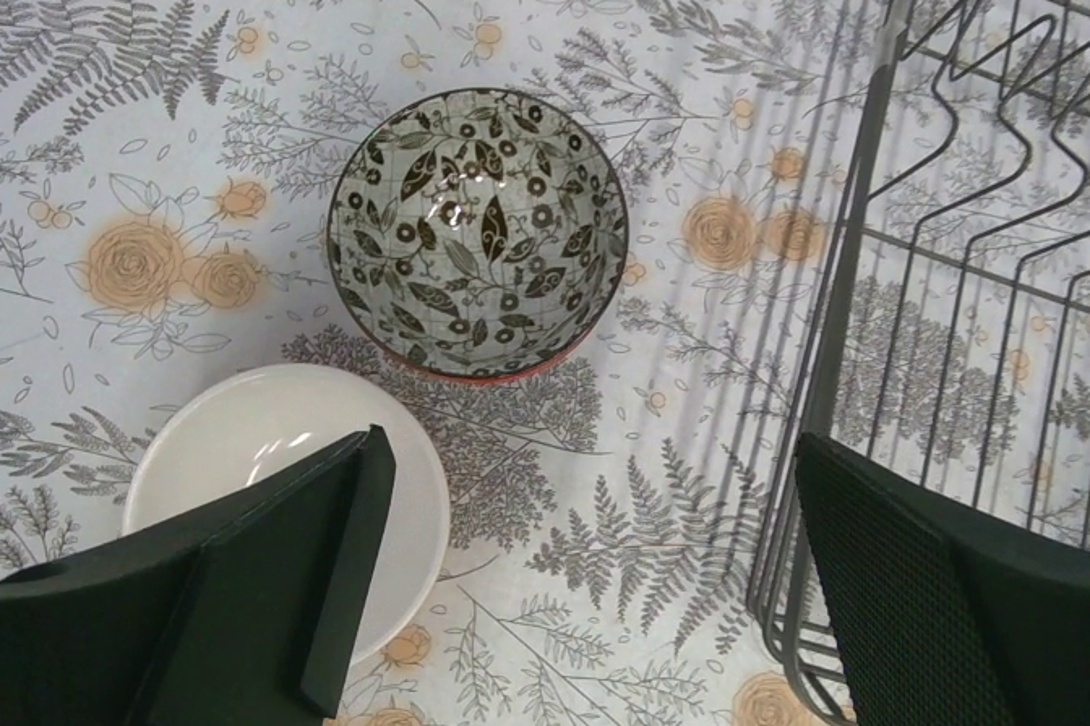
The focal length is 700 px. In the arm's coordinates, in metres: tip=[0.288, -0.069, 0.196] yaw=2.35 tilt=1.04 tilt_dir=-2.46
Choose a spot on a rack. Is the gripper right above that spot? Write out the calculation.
Rack: pixel (1043, 352)
Spot straight below the gripper: (530, 451)
Offset right in the picture: about 0.280 m
Offset up in the picture: about 0.055 m
Picture right, in the arm's axes = (cos(yaw), sin(yaw)) = (cos(2.35), sin(2.35)) = (-0.703, 0.711)
Picture up, in the arm's axes = (-sin(yaw), cos(yaw)) = (-0.711, -0.703)
Move = offset right * picture right + offset up * picture up = 0.280 * (-0.703, 0.711) + 0.055 * (-0.711, -0.703) = (-0.236, 0.160) m
Target = tip + move = (0.288, -0.069) + (-0.236, 0.160) = (0.052, 0.091) m
Length of the move = sqrt((-0.236)^2 + 0.160^2) = 0.285 m
Lined up (within 0.02 m)? 0.285 >= 0.02, so no
